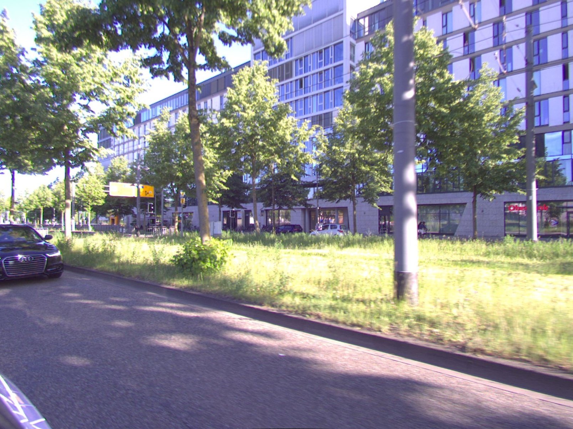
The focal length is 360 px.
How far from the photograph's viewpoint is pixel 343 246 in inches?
671

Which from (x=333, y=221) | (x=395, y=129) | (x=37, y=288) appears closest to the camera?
(x=395, y=129)

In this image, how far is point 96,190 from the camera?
4412 centimetres

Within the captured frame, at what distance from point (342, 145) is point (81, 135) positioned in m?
22.2

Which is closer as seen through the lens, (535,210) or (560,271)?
(560,271)

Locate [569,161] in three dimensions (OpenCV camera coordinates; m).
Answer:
(25.96, -4.76, 32.42)

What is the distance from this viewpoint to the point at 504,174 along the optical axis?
2457 cm

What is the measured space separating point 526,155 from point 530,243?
3369 mm

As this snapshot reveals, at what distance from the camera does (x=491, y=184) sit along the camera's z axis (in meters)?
23.6

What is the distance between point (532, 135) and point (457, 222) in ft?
89.7

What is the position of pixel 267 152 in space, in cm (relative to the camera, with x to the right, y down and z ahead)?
(-115, -370, 2206)

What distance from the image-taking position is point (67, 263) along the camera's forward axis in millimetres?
11445

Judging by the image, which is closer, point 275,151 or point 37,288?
point 37,288

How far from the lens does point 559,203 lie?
110 feet

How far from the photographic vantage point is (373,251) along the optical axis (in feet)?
50.6

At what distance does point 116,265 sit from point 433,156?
542 inches

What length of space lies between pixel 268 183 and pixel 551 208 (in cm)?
2795

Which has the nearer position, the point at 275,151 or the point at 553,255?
the point at 553,255

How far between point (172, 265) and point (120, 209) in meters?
64.6

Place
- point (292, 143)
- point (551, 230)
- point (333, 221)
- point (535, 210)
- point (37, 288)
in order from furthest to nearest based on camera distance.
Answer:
1. point (333, 221)
2. point (551, 230)
3. point (292, 143)
4. point (535, 210)
5. point (37, 288)

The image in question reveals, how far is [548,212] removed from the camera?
33373mm

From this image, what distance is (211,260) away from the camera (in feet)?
24.1

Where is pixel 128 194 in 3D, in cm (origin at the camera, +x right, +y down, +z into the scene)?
(-2280, -281, 5175)
